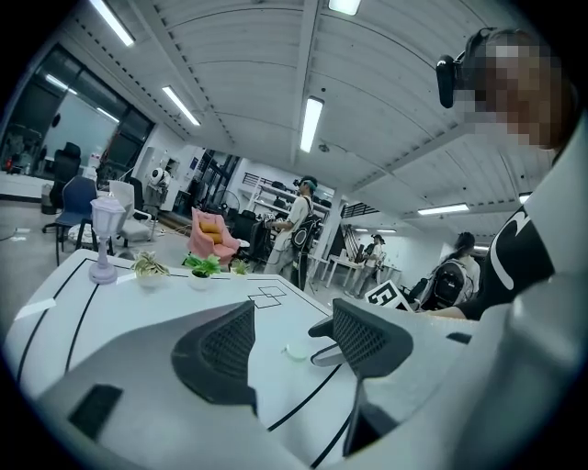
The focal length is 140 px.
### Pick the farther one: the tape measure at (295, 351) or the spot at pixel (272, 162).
spot at pixel (272, 162)

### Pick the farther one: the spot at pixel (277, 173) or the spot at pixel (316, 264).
spot at pixel (277, 173)

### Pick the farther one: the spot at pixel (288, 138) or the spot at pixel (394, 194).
spot at pixel (394, 194)

